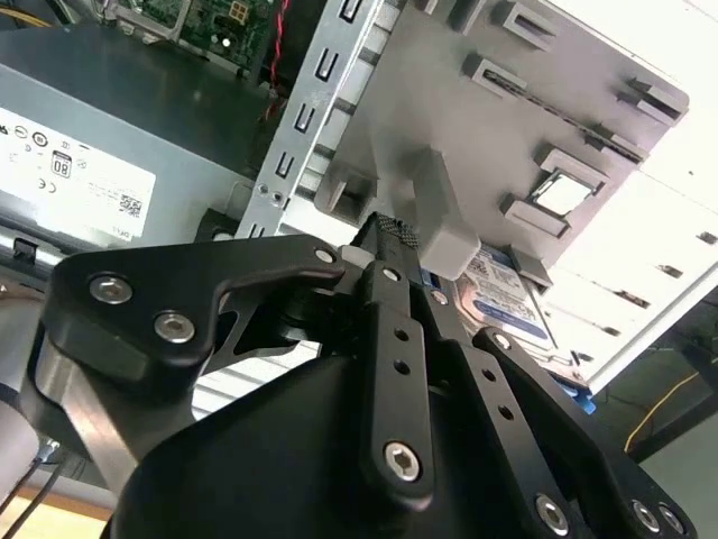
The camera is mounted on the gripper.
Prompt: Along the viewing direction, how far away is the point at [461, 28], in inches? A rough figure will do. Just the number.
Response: 11

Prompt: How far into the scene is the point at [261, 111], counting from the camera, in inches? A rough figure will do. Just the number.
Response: 11

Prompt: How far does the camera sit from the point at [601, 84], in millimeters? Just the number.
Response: 318

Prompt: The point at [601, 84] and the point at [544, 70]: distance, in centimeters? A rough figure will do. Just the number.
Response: 4

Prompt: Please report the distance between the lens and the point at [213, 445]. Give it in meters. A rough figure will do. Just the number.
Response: 0.06

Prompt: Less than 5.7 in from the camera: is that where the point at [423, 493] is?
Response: yes

